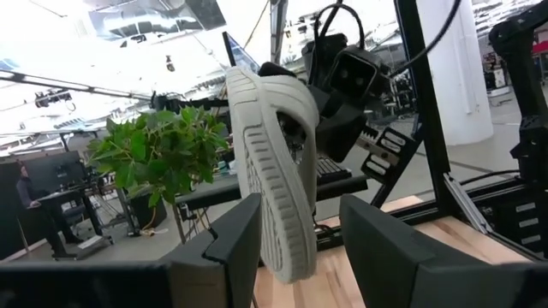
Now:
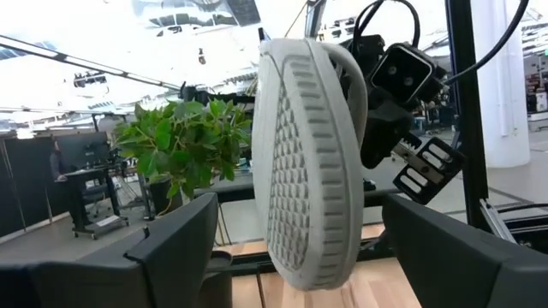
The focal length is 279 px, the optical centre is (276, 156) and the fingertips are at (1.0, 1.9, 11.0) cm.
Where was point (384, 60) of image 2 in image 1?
[336, 66]
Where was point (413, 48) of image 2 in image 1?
[359, 52]
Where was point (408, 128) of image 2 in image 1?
[364, 123]
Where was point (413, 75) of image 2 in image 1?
[363, 76]
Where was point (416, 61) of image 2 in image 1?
[362, 64]
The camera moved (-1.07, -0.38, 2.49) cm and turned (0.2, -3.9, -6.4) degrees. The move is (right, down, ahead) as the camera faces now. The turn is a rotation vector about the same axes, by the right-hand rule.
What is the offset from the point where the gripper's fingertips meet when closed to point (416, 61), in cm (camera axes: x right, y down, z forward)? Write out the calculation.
Match in image 1: (362, 64)
Lens distortion: small
Corrected for the turn = (362, 64) rotated by (-0.2, 3.9, 6.4) degrees = (393, 74)
Shift in x = 393 - 416 = -23 px
Pixels from centre = 393 - 276 = 117 px
Depth = (focal length * move right - pixels from centre * move ahead) / shift = (279 * (-1.07) - 117 * 2.49) / (-23) = (-298.53 - 291.33) / (-23) = -589.86 / (-23) = 25.6 cm
Right of the camera ~ 13.0 cm
Down from the camera ~ -8.9 cm
Offset = (right, down, depth) - fingertips = (13.0, -8.9, 25.6) - (1.0, 1.9, 11.0) = (12.0, -10.8, 14.6) cm
Between the fingers? no
